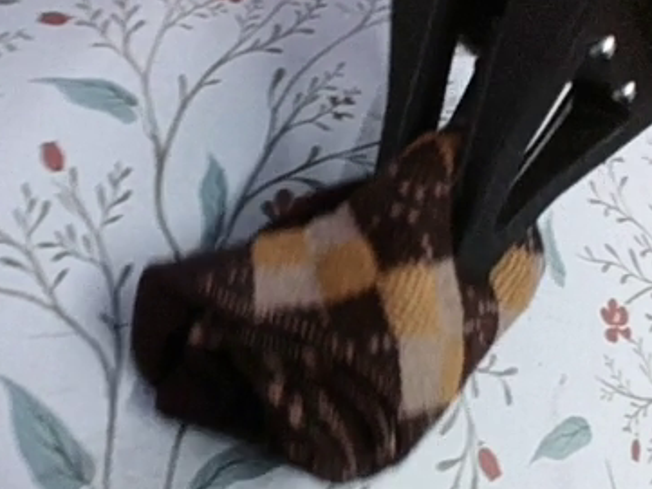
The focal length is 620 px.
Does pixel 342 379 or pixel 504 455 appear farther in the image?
pixel 504 455

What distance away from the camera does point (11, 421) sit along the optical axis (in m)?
0.120

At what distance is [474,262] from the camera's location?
0.136 m

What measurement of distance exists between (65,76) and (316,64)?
8.2 cm

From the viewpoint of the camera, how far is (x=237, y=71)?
0.185 m

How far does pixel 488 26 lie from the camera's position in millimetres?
134

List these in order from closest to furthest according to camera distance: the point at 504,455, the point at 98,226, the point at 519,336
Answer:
the point at 98,226, the point at 504,455, the point at 519,336

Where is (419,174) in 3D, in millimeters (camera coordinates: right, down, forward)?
(20, -15, 128)

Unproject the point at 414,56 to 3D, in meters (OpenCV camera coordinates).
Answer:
(0.020, -0.043, 0.135)

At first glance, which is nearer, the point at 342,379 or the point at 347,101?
the point at 342,379

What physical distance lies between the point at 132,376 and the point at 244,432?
2.9cm

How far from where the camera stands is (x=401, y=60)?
0.451 ft

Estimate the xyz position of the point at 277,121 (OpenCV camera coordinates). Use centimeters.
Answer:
(-1.5, -3.7, 18.4)

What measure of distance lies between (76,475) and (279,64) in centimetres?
13.6

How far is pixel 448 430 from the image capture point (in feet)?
0.540

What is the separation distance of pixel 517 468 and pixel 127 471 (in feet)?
0.365

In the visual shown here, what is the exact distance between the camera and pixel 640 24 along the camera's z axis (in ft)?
0.412

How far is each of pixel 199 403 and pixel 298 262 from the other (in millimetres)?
40

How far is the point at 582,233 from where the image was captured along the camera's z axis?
0.224 meters

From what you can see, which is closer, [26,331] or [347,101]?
[26,331]

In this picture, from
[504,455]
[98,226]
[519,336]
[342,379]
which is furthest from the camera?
[519,336]

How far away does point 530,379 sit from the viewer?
18.4 centimetres

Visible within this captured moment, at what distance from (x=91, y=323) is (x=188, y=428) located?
3.4 cm
